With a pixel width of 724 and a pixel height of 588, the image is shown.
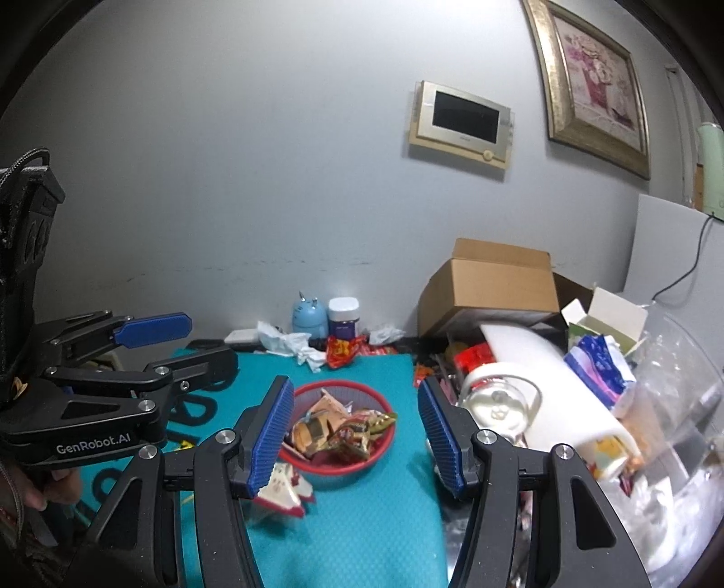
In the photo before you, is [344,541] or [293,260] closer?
[344,541]

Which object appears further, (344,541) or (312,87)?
(312,87)

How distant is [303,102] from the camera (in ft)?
1.521

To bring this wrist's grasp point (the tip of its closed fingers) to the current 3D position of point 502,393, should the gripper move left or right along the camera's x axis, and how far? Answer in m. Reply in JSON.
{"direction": "right", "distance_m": 0.160}

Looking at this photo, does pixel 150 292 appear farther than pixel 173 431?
Yes

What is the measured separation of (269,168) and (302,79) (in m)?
0.220

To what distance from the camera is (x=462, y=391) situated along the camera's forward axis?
0.275m

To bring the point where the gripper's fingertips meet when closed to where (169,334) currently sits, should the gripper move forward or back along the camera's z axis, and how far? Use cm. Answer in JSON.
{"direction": "forward", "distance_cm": 3.4}

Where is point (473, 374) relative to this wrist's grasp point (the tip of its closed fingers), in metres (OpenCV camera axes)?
(0.120, 0.031, 0.134)

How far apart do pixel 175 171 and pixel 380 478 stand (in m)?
0.760

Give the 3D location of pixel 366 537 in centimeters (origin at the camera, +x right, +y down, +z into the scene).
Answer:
(1.3, 27.4, 25.1)

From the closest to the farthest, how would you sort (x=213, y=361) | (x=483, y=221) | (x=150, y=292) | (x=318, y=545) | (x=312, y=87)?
(x=213, y=361) < (x=318, y=545) < (x=312, y=87) < (x=483, y=221) < (x=150, y=292)

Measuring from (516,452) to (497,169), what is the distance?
0.643 meters

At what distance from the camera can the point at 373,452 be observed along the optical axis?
0.320 metres

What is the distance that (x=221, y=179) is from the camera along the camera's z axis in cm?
53.2

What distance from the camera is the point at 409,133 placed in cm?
48.0

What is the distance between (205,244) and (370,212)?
402mm

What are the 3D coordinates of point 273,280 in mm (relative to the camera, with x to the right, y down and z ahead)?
(-195, -67, 637)

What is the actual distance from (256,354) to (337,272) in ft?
0.872

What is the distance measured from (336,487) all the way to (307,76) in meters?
0.748

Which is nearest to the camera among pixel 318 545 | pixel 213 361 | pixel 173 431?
pixel 213 361

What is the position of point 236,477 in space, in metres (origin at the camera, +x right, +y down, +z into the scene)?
(-0.033, 0.047, 0.062)

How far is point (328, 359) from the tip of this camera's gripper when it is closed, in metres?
0.436

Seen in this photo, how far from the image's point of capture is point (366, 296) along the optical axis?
0.656 m

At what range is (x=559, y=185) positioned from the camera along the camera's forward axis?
52.1 cm

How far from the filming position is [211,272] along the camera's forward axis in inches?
24.68

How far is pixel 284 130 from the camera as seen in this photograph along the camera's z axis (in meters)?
0.491
